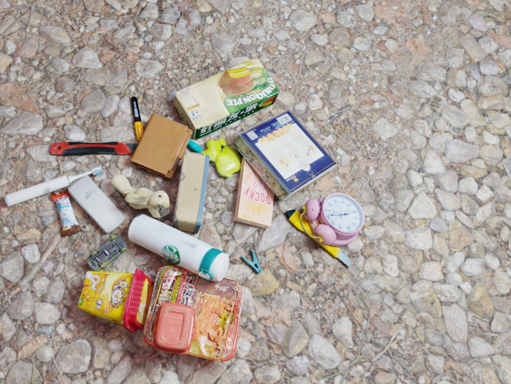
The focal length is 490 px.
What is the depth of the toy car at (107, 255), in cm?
104.4
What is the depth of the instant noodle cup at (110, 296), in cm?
98.2
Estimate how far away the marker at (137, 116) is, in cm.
118.2
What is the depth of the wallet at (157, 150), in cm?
113.1
